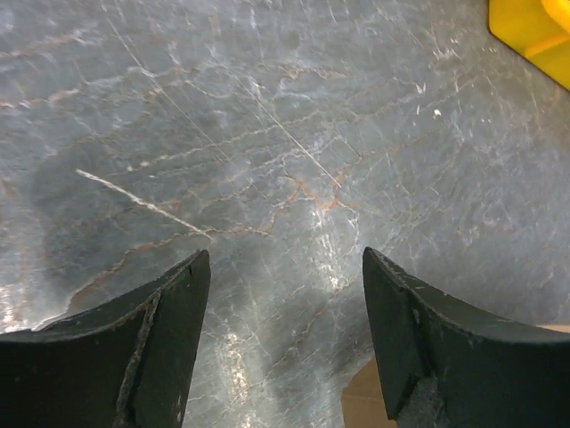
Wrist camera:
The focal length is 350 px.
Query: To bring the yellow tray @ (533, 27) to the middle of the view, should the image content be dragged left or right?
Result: left
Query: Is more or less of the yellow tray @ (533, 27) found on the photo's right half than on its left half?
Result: more
